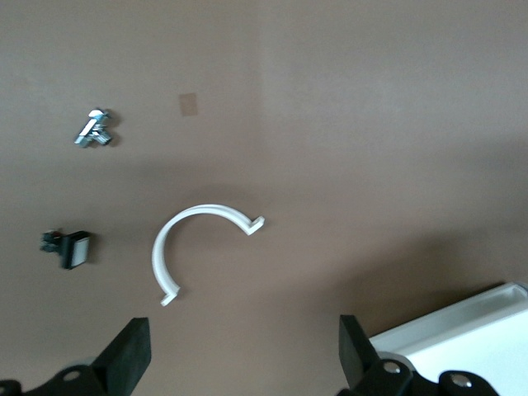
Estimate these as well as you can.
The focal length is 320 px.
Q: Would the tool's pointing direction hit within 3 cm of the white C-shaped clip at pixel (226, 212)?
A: nope
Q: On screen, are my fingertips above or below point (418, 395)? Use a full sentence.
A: The fingertips appear above point (418, 395) in the image.
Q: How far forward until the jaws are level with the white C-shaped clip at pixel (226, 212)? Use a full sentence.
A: The remaining forward travel before the fingers are even with the white C-shaped clip at pixel (226, 212) is 30.0 cm.
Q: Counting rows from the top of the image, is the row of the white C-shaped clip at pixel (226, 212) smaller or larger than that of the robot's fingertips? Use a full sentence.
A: The row number is smaller for the white C-shaped clip at pixel (226, 212).
